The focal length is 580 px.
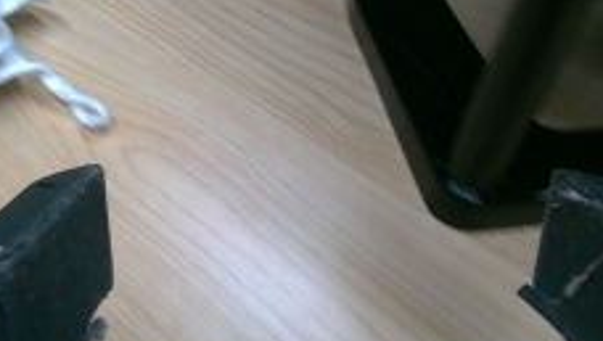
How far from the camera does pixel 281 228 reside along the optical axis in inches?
6.50

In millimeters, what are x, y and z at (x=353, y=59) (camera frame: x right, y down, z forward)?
(20, -43, 225)

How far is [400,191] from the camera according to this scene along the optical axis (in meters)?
0.180

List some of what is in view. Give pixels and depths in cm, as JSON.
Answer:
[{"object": "black tilted tray stand", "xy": [511, 101], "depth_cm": 14.5}]

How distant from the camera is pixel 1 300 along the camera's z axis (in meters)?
0.064

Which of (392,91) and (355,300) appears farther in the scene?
(392,91)

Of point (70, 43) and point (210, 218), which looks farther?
point (70, 43)

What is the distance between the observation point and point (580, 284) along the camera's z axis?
0.087 m

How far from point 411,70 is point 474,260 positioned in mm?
73

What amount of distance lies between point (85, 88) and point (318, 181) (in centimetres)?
8.9

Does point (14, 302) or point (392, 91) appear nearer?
point (14, 302)

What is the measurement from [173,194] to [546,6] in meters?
0.109

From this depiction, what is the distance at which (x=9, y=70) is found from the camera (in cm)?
18.3

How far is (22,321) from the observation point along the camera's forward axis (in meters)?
0.068

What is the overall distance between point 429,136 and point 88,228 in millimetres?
118

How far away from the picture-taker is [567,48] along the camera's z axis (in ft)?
0.439

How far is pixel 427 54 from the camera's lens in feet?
0.686

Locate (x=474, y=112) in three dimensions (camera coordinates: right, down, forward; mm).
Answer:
(46, -15, 154)
